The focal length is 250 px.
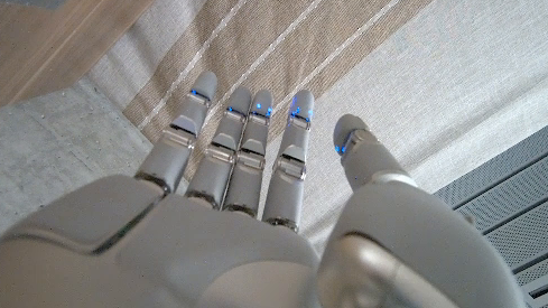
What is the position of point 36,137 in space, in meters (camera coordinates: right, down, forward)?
(-0.402, -0.026, 0.391)

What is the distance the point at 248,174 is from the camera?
11.4 centimetres

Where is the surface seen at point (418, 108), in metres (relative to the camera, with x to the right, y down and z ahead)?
(0.353, -0.105, 0.640)

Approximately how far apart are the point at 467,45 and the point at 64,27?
0.781 m

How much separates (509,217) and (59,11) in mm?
1714

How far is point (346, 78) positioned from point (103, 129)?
56.5 cm

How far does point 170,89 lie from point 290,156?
0.533 meters

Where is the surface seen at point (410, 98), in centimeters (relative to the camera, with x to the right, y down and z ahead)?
(32.9, -12.6, 62.8)

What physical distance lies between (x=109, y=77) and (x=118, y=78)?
2.0 cm

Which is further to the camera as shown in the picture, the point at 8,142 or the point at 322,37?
the point at 322,37

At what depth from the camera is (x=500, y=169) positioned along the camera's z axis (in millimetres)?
1331

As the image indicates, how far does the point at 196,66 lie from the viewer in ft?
1.816

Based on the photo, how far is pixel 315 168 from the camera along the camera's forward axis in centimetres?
68.2

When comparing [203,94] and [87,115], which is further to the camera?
[87,115]

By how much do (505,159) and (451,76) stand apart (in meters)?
1.049

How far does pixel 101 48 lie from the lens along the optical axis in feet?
1.597

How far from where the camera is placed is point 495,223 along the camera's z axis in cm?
125.6

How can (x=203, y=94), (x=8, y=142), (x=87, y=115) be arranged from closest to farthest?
(x=203, y=94) → (x=8, y=142) → (x=87, y=115)

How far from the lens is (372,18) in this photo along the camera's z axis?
54.7 cm

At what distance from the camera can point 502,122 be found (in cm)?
67.8

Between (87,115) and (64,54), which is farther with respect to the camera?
(87,115)

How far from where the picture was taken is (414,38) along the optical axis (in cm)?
57.3

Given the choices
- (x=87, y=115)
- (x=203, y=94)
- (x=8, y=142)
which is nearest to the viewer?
(x=203, y=94)
